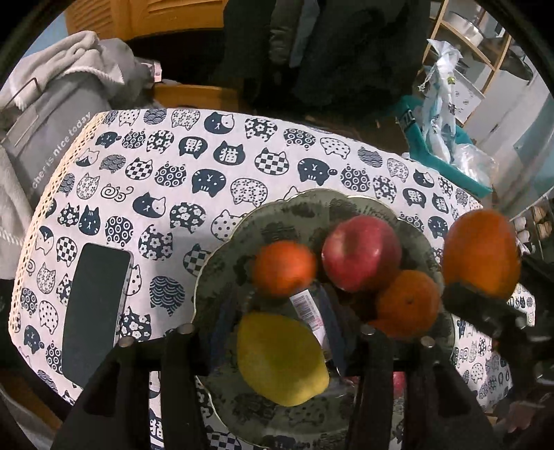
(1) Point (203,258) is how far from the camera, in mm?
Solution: 206 mm
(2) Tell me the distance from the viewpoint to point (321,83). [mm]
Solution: 357 mm
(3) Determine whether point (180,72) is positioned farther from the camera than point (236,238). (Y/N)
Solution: Y
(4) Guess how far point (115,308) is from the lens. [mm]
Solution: 154 mm
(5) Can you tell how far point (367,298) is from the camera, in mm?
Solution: 191 mm
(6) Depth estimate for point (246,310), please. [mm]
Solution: 191 mm
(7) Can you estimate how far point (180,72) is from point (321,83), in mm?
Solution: 551 mm
